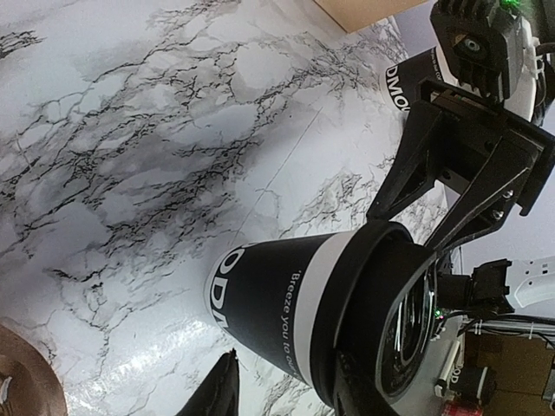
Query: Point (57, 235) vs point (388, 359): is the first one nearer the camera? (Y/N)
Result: N
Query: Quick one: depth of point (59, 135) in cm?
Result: 12.3 cm
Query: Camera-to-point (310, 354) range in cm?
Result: 9.7 cm
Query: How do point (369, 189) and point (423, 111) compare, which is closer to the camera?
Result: point (423, 111)
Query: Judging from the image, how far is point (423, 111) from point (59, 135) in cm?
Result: 20.5 cm
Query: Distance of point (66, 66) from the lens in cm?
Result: 12.3 cm
